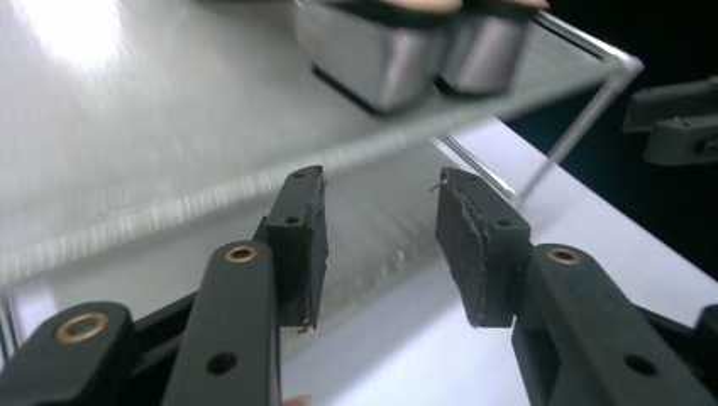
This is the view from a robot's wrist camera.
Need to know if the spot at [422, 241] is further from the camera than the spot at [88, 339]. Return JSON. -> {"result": true}
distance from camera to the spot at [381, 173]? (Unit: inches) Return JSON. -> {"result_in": 17.0}
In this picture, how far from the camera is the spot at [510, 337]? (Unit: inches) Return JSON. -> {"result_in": 12.9}
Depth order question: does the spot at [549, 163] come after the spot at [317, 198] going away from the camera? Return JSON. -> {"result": true}
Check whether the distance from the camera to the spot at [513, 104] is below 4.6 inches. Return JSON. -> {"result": false}
